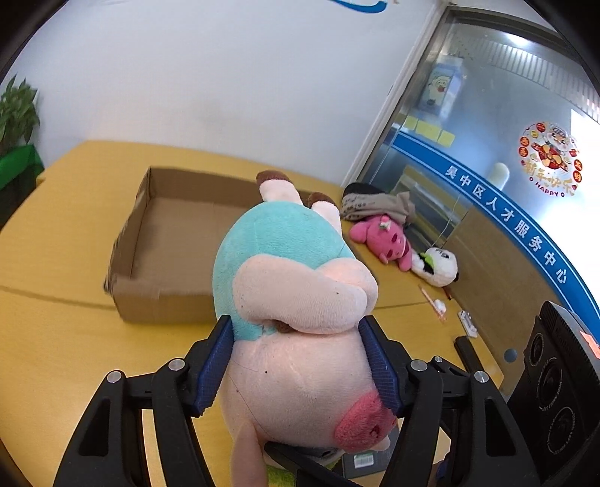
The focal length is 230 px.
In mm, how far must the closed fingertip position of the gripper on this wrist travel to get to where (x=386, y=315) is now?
420

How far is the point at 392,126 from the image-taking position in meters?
0.99

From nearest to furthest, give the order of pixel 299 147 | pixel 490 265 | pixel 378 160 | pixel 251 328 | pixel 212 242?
pixel 251 328, pixel 212 242, pixel 490 265, pixel 299 147, pixel 378 160

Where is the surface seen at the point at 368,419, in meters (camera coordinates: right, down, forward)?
(0.027, 0.061, 0.068)

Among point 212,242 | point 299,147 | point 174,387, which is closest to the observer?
point 174,387

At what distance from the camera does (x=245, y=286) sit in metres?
0.09

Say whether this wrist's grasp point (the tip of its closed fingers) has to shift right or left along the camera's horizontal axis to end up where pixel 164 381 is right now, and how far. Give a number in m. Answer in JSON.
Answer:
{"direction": "left", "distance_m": 0.044}

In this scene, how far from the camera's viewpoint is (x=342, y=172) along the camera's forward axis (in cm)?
115.0

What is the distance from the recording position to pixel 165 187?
0.45 metres

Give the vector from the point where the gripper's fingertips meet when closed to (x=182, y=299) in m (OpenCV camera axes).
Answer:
(-0.133, 0.014, 0.111)

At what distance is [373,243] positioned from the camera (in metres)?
0.66

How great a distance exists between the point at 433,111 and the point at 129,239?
4.154 ft

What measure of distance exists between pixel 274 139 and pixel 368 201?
50.3cm

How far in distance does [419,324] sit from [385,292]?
12.7cm

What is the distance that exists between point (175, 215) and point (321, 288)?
45.2 cm

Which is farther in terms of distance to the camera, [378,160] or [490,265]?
[378,160]

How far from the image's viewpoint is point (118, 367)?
19.1 cm

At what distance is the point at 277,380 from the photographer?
8.1 centimetres

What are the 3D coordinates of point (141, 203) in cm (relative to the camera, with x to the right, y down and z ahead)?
(-29.2, -10.4, 35.5)

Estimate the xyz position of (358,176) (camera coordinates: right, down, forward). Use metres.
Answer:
(0.341, -0.447, 1.175)

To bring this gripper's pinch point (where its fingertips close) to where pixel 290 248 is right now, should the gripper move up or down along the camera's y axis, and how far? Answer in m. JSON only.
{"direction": "up", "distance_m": 0.039}

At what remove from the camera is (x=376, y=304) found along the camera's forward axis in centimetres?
50.0

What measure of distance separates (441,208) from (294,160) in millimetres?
705

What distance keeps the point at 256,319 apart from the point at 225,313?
0.02 meters

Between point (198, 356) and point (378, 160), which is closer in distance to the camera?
point (198, 356)

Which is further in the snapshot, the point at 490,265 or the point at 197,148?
the point at 197,148

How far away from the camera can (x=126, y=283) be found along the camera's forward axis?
20.0cm
